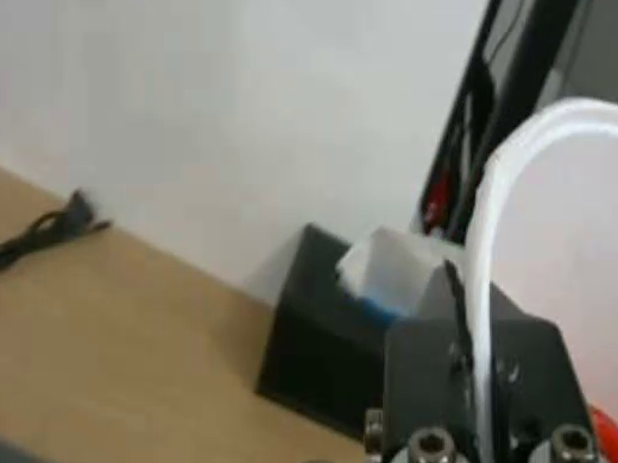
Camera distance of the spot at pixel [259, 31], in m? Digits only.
0.601

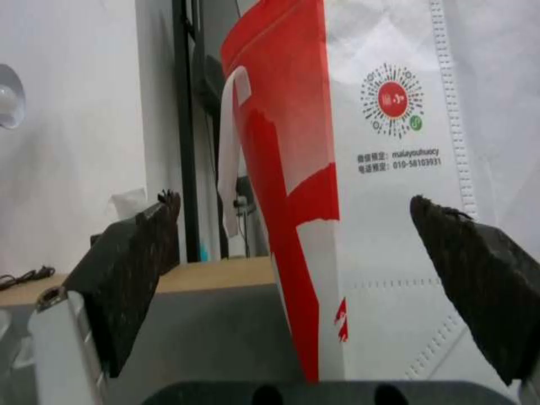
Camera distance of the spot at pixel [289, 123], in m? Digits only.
0.230

